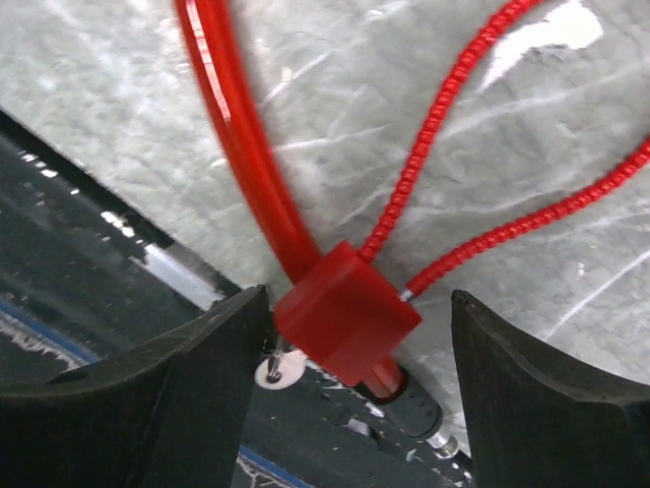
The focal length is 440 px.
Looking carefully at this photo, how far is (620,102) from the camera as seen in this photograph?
0.113 metres

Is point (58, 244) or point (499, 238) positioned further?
point (58, 244)

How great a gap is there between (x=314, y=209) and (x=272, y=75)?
0.136 ft

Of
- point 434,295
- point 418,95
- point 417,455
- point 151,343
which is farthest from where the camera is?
point 417,455

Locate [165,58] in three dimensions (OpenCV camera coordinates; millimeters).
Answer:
(-43, -51, 125)

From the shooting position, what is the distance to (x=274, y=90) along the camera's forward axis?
12.5 cm

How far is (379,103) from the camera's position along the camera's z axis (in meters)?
0.123

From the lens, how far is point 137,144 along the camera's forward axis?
0.139 meters

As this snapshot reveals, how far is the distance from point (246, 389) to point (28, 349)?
0.103 metres

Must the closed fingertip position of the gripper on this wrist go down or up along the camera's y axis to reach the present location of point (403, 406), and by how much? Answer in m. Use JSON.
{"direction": "down", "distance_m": 0.043}

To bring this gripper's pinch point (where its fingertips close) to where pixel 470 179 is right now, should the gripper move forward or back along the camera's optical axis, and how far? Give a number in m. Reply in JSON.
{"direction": "back", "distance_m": 0.019}

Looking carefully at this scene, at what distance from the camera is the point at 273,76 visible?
123 mm

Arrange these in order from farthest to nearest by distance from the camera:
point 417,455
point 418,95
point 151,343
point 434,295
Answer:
point 417,455 → point 434,295 → point 418,95 → point 151,343

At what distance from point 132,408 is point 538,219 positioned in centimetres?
11.8

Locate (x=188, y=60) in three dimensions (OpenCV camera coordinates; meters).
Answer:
(-0.037, -0.050, 0.125)

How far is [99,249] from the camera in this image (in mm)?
158

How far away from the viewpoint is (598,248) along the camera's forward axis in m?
0.135

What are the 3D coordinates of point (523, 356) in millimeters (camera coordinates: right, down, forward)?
(39, 22, 83)

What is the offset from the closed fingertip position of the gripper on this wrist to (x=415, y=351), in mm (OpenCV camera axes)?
(24, 23, 15)

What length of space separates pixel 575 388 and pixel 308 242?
9.2 centimetres

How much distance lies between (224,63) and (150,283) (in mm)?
84

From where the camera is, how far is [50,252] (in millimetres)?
161

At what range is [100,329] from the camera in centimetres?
17.5

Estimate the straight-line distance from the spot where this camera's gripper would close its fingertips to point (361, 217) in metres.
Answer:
0.028

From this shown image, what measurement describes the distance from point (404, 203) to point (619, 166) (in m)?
0.064

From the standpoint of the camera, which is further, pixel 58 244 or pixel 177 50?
pixel 58 244
